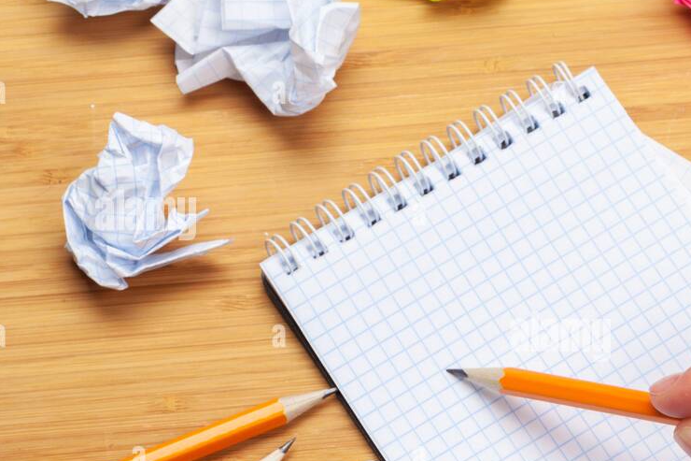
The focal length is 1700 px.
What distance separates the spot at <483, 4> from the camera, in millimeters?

The depth is 532 millimeters.

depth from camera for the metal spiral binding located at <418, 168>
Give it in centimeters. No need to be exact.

52 centimeters.

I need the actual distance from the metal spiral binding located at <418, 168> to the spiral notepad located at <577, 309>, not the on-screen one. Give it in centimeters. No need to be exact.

They're about 7 centimeters apart.

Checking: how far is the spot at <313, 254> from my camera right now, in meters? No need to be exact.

Approximately 0.51 meters.

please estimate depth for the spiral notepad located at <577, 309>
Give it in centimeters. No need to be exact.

About 51 centimeters from the camera.

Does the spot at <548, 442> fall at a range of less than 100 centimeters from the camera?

Yes

